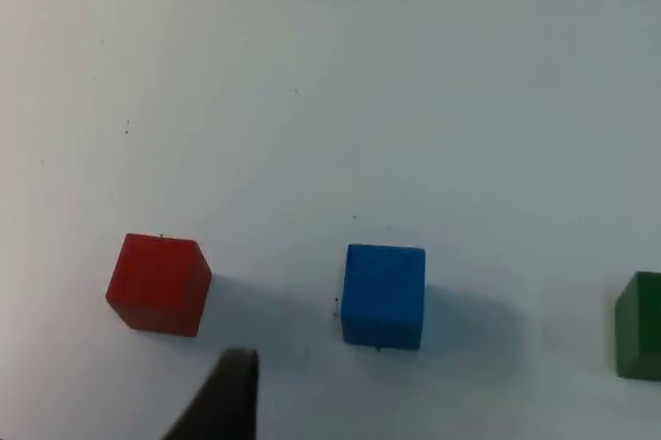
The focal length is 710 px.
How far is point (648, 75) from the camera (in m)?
0.552
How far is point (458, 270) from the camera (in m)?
0.489
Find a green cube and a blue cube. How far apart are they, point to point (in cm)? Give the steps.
Green cube: at (639, 304), depth ≈ 41.1 cm
Blue cube: at (384, 279), depth ≈ 43.7 cm
Offset across the image ≈ 14.2 cm
Depth offset = 43.7 - 41.1 = 2.6 cm
Total distance = √(offset across the image² + depth offset²) = √(14.2² + 2.6²) = 14.4 cm
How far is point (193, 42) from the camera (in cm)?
63.3
